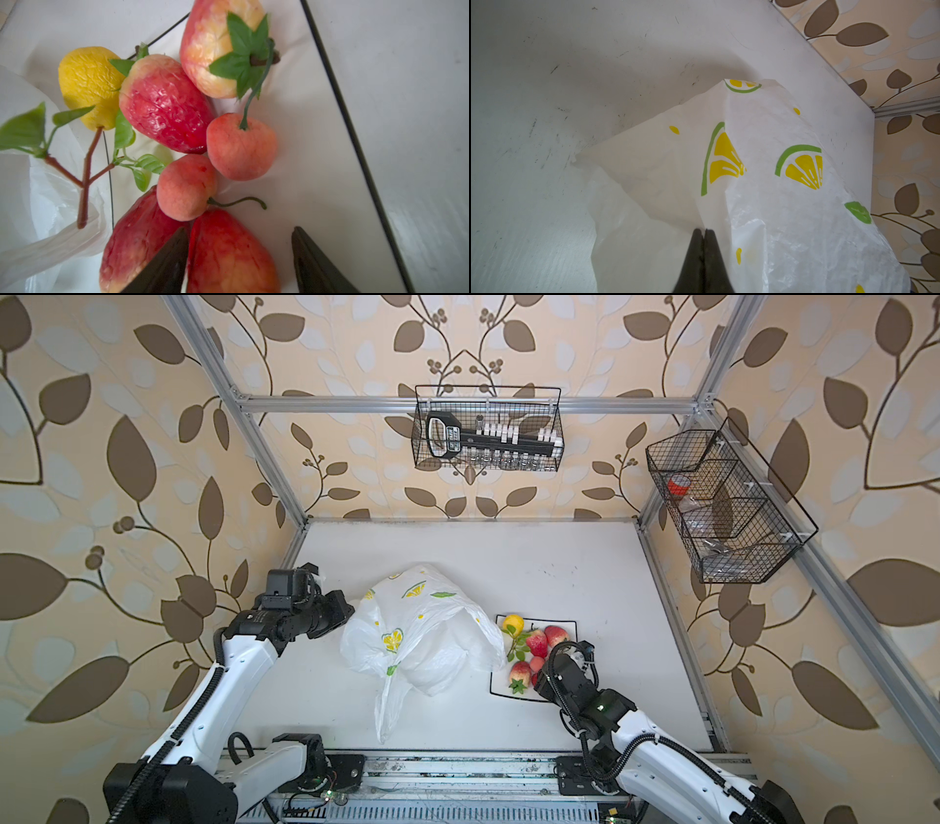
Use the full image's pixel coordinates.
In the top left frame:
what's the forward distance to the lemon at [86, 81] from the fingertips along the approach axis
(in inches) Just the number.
2.8

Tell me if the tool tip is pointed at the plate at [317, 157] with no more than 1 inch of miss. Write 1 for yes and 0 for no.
0

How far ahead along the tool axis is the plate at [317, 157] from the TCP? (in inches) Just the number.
1.1

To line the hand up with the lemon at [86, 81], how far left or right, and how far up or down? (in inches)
4.5 left / 2.8 up

